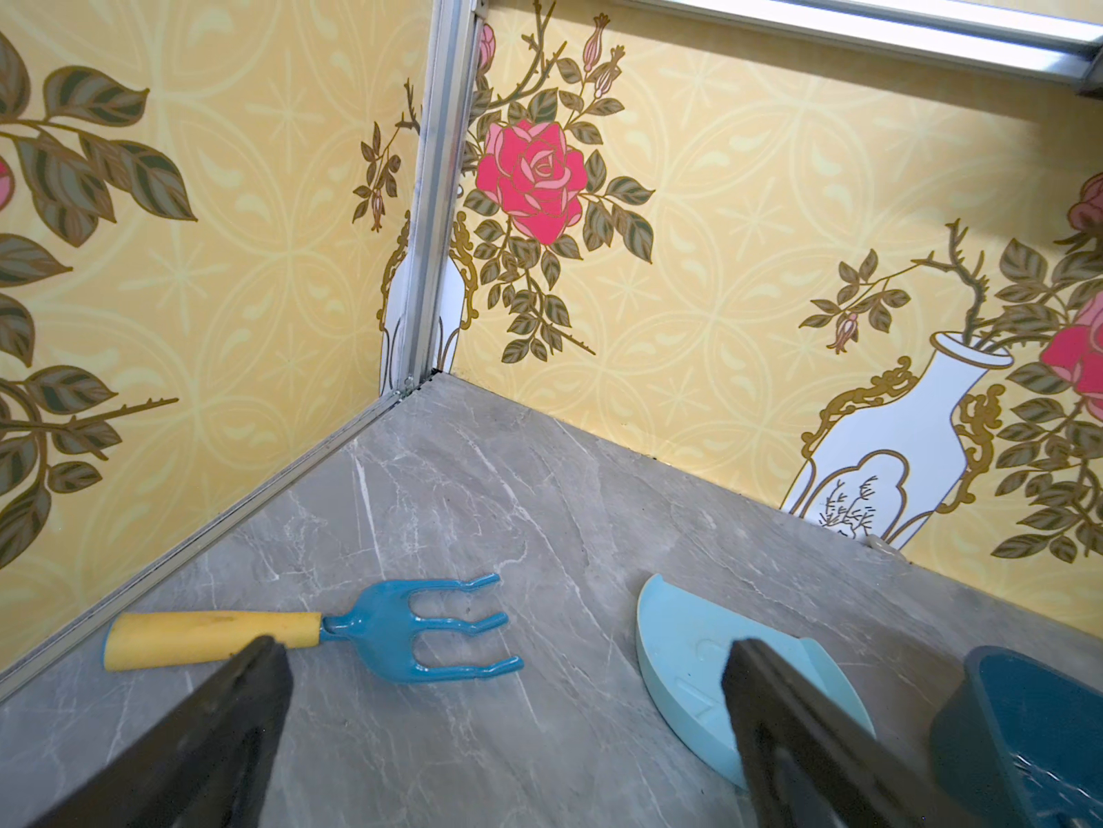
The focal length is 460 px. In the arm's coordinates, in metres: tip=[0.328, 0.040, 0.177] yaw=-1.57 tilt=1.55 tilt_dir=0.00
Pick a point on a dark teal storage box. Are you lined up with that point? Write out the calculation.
Dark teal storage box: pixel (1045, 754)
Spot straight below the gripper: below the image
Offset right in the image ≈ 0.403 m
Offset up in the image ≈ 0.108 m
Image right, in the arm's axes = (cos(yaw), sin(yaw)) = (cos(-1.57), sin(-1.57)) = (0.001, -1.000)
Image up, in the arm's axes = (-sin(yaw), cos(yaw)) = (1.000, 0.001)
Move = offset right × image right + offset up × image up = 0.403 × (0.001, -1.000) + 0.108 × (1.000, 0.001) = (0.108, -0.403) m
Goal = tip + move = (0.328, 0.040) + (0.108, -0.403) = (0.436, -0.363) m
Distance to move = √(0.108² + (-0.403)²) = 0.417 m
Lined up (within 0.02 m)? 0.417 ≥ 0.02, so no
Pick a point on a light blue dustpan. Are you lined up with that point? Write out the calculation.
Light blue dustpan: pixel (686, 636)
Spot straight below the gripper: below the image
Offset right in the image ≈ 0.175 m
Offset up in the image ≈ 0.162 m
Image right, in the arm's axes = (cos(yaw), sin(yaw)) = (cos(-1.57), sin(-1.57)) = (0.001, -1.000)
Image up, in the arm's axes = (-sin(yaw), cos(yaw)) = (1.000, 0.001)
Move = offset right × image right + offset up × image up = 0.175 × (0.001, -1.000) + 0.162 × (1.000, 0.001) = (0.162, -0.175) m
Goal = tip + move = (0.328, 0.040) + (0.162, -0.175) = (0.490, -0.135) m
Distance to move = √(0.162² + (-0.175)²) = 0.238 m
Lined up (within 0.02 m)? 0.238 ≥ 0.02, so no
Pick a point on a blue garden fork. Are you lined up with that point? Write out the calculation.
Blue garden fork: pixel (149, 639)
Spot straight below the gripper: below the image
Offset right in the image ≈ -0.151 m
Offset up in the image ≈ 0.094 m
Image right, in the arm's axes = (cos(yaw), sin(yaw)) = (cos(-1.57), sin(-1.57)) = (0.001, -1.000)
Image up, in the arm's axes = (-sin(yaw), cos(yaw)) = (1.000, 0.001)
Move = offset right × image right + offset up × image up = -0.151 × (0.001, -1.000) + 0.094 × (1.000, 0.001) = (0.094, 0.151) m
Goal = tip + move = (0.328, 0.040) + (0.094, 0.151) = (0.422, 0.191) m
Distance to move = √(0.094² + 0.151²) = 0.178 m
Lined up (within 0.02 m)? 0.178 ≥ 0.02, so no
